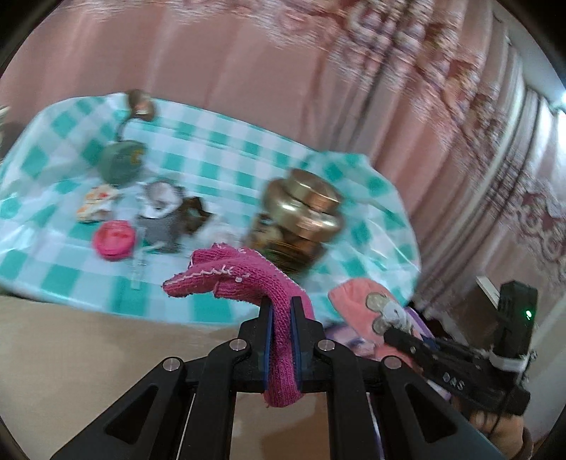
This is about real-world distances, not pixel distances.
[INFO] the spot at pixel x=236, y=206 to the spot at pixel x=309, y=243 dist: 11 inches
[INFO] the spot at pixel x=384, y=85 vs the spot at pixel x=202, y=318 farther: the spot at pixel x=384, y=85
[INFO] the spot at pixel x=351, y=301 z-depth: 8 inches
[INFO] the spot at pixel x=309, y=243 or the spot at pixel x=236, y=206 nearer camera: the spot at pixel x=309, y=243
